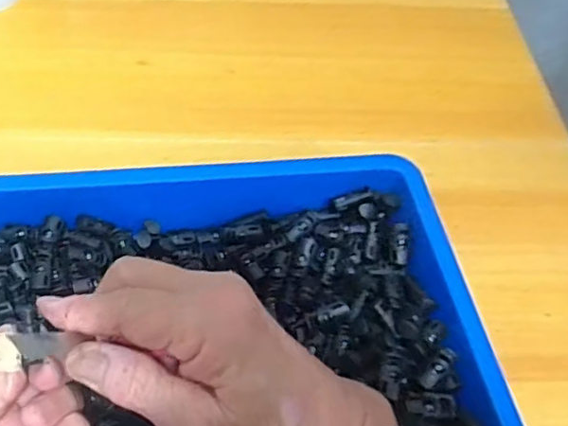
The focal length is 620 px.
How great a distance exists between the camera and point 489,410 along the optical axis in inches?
15.02

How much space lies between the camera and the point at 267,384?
25.9cm

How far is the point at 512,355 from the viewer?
49.1cm

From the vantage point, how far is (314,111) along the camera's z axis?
1.905 feet

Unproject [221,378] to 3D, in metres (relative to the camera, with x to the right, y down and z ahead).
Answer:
(-0.027, 0.068, 0.252)

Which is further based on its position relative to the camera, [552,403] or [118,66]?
[118,66]

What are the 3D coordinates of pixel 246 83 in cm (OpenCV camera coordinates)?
(-3.8, -11.3, 57.1)

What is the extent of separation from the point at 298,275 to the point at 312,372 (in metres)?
0.162

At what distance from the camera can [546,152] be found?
597 mm

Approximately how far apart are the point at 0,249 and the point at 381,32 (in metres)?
0.426

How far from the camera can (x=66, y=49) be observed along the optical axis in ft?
1.780

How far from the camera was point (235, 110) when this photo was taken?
0.551m

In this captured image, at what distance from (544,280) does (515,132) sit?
142 millimetres

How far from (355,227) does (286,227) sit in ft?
0.152

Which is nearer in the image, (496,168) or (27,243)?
(27,243)

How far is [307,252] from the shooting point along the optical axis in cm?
44.5

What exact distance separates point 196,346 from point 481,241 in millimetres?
335

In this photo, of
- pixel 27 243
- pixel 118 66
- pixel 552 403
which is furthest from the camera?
pixel 118 66

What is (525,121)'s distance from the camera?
0.606m

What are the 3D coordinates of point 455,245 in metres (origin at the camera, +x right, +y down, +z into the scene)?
(0.125, 0.028, 0.530)

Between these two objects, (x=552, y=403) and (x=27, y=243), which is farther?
(x=552, y=403)

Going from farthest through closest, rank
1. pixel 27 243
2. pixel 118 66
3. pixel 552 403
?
1. pixel 118 66
2. pixel 552 403
3. pixel 27 243

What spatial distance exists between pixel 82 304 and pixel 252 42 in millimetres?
396
